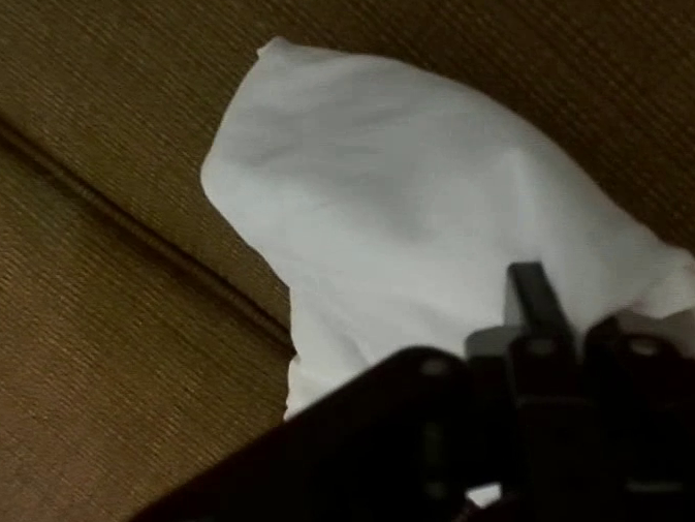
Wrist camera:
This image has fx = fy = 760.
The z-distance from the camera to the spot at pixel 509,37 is 30.6 centimetres.
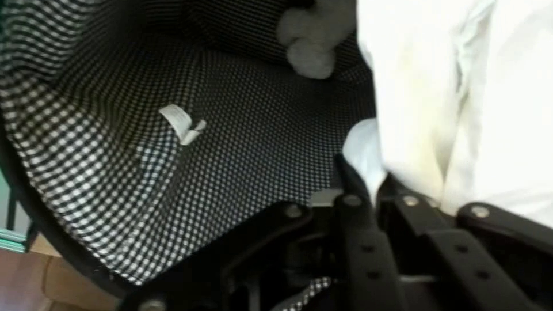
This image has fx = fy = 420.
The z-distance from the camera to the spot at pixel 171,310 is 8.6 centimetres.
